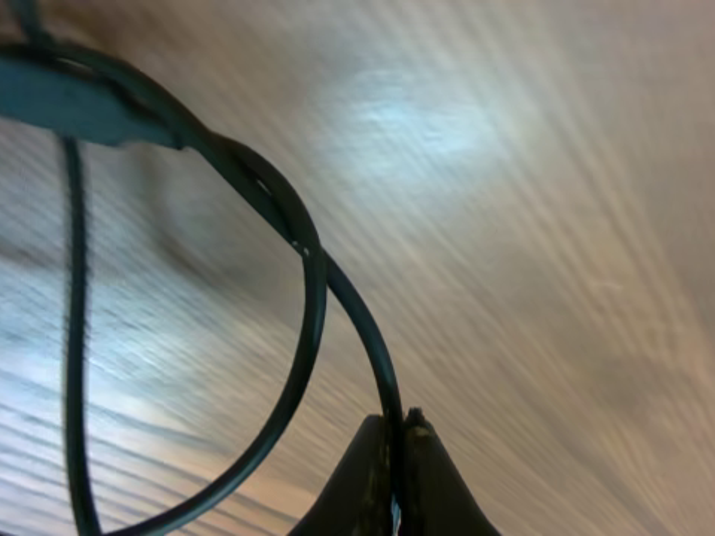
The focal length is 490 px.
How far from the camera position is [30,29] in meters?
0.105

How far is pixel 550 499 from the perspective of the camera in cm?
22.3

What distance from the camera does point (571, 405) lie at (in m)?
0.196

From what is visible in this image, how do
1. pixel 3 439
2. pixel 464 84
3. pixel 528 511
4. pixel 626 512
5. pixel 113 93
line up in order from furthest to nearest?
pixel 626 512, pixel 528 511, pixel 3 439, pixel 464 84, pixel 113 93

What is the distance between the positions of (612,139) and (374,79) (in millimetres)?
79

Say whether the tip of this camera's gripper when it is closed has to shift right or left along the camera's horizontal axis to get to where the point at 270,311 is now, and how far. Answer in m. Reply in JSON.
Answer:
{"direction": "left", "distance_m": 0.034}

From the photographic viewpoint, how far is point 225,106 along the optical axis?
12.1cm

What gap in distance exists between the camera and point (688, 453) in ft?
0.762

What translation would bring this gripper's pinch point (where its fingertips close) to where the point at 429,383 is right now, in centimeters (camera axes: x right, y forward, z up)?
(1.8, 7.9, -0.8)

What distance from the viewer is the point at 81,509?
6.35 inches

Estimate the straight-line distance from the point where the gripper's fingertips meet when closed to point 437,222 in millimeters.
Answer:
71

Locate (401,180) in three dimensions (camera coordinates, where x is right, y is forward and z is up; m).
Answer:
(0.013, 0.137, 0.025)

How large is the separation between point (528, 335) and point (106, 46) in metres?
0.152

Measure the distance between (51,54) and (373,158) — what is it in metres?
0.074

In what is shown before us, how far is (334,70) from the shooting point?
12.1cm

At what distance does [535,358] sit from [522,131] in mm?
87

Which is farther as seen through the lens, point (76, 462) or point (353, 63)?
point (76, 462)

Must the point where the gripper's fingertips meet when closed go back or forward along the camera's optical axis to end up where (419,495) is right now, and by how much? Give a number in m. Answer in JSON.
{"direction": "back", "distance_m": 0.030}

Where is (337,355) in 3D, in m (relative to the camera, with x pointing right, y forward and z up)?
(-0.006, 0.159, -0.028)

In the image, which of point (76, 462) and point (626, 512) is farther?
point (626, 512)

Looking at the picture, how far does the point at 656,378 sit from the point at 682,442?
0.058 m

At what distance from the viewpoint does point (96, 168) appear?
121mm

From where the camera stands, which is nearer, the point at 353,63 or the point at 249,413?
the point at 353,63

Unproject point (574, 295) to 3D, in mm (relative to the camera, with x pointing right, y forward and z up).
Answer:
(79, 169, -10)

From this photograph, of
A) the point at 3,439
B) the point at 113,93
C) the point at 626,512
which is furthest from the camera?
the point at 626,512

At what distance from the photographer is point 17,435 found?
14.9cm

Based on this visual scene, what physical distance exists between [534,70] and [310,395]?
0.122m
